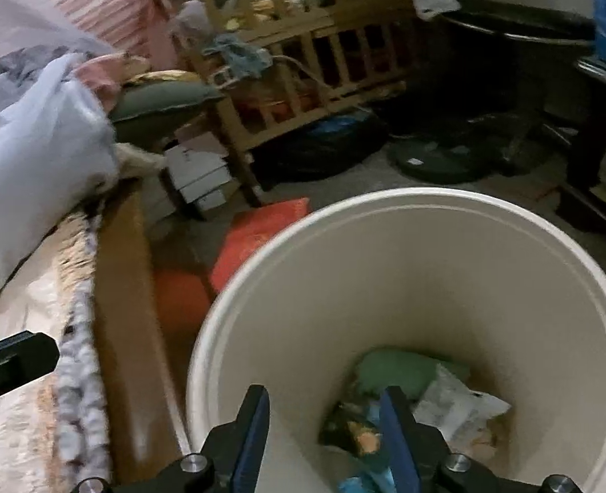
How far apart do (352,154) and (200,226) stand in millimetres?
548

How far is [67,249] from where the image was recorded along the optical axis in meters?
0.36

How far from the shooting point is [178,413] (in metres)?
0.18

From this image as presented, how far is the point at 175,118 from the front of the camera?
0.50 meters

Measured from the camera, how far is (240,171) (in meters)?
1.09

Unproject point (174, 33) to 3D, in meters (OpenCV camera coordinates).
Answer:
(-0.345, -0.590, 0.783)

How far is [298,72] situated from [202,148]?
0.44 meters

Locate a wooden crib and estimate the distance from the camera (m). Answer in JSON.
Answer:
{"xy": [292, 63], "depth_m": 0.924}

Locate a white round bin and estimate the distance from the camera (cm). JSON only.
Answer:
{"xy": [429, 222], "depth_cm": 26.3}

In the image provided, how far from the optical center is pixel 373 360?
0.35 m

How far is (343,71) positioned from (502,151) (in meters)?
0.55

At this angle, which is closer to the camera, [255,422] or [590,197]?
[255,422]

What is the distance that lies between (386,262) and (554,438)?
200mm

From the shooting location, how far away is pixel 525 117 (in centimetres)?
94.6

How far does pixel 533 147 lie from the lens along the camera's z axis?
0.94 metres

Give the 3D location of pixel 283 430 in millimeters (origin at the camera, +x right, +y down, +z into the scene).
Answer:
(-18, 150, 261)

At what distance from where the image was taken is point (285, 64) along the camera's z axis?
914mm

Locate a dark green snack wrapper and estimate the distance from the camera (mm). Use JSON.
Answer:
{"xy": [354, 430], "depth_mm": 308}

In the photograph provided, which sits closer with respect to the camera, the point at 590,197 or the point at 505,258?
the point at 505,258
